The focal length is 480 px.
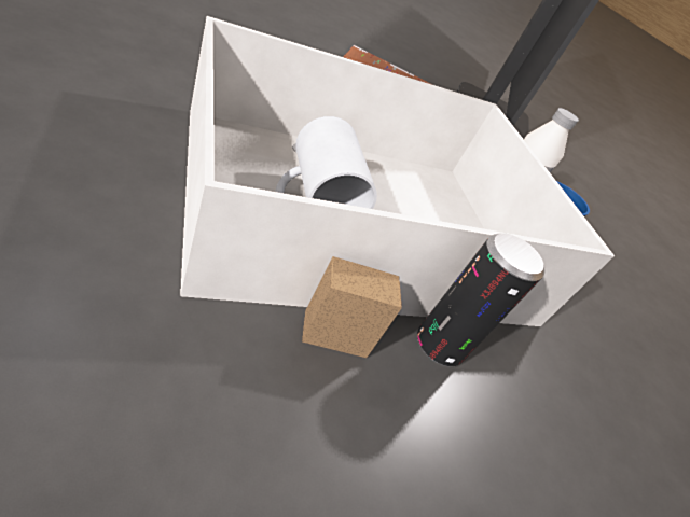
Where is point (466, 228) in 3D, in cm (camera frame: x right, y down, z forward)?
(10.5, -2.6, 41.3)

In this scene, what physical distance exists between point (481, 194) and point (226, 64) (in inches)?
14.81

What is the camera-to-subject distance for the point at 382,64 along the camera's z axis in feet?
2.389

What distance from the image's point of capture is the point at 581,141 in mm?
1112

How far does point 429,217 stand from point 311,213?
0.988 ft

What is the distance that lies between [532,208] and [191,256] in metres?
0.411

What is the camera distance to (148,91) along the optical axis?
601 mm

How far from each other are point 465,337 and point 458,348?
16mm

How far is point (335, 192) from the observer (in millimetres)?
552

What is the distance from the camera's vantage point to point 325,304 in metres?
0.382

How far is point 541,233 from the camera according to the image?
565 mm

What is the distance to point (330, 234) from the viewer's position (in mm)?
383

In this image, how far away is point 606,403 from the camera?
50.6 centimetres

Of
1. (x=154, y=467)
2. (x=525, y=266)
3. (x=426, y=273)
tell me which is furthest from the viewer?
(x=426, y=273)

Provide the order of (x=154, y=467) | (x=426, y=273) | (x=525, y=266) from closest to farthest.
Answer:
(x=154, y=467), (x=525, y=266), (x=426, y=273)

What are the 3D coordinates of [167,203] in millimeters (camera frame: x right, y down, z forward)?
(-176, -55, 475)

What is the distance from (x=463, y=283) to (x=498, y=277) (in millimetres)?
37

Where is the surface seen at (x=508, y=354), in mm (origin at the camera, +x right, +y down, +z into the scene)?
(172, 101, 503)

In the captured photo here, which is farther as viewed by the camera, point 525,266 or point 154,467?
point 525,266

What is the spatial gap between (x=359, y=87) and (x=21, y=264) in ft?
1.403

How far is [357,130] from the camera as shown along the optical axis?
66.2 cm

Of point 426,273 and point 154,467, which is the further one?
point 426,273
